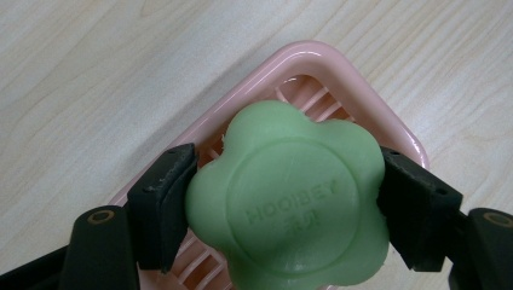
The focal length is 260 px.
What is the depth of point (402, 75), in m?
0.140
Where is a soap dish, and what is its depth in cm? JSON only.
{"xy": [306, 76], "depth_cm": 12.4}
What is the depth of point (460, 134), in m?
0.142
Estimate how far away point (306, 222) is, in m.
0.074
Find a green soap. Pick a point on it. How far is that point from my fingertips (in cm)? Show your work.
Where the fingertips would meet: at (279, 162), depth ~ 11.4 cm
Green soap: at (282, 209), depth ~ 7.3 cm
Forward = object depth - fingertip depth = 7.3 - 11.4 = -4.1 cm
Right of the fingertips ~ -0.2 cm
Down from the fingertips ~ 1.1 cm
Straight-line distance = sqrt(forward**2 + right**2 + down**2) = sqrt((-4.1)**2 + (-0.2)**2 + 1.1**2) = 4.2 cm
